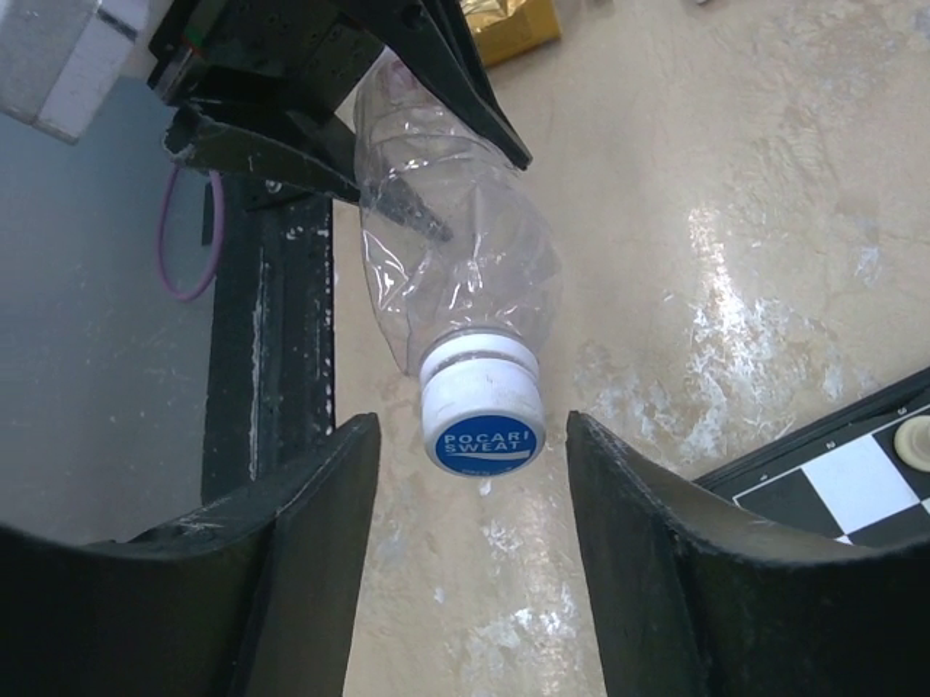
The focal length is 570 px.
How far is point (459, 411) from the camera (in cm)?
12.8
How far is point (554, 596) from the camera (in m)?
0.32
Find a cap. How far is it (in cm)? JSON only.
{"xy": [480, 378], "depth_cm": 13.3}
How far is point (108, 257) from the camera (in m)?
0.54
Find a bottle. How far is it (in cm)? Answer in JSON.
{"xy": [457, 247], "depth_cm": 15.6}
